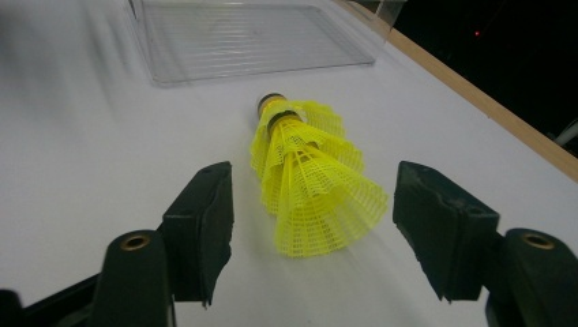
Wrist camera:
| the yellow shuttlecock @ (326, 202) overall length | 9.9 cm |
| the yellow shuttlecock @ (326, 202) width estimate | 6.1 cm |
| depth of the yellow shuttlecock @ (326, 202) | 19.5 cm |
